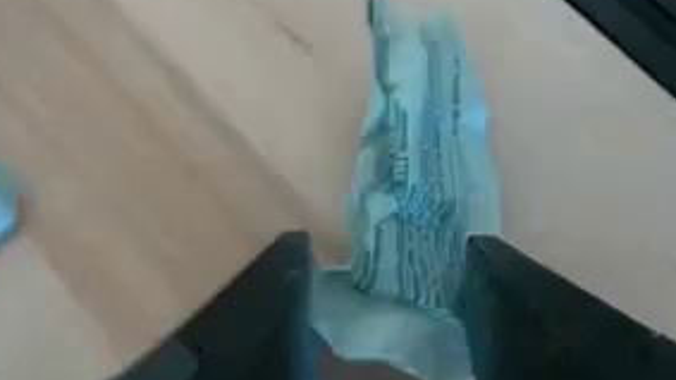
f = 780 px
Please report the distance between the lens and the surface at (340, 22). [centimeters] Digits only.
13
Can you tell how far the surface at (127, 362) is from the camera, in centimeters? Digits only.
10
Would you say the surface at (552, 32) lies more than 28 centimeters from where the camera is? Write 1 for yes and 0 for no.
0
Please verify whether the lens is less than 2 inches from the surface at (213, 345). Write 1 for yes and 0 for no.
0
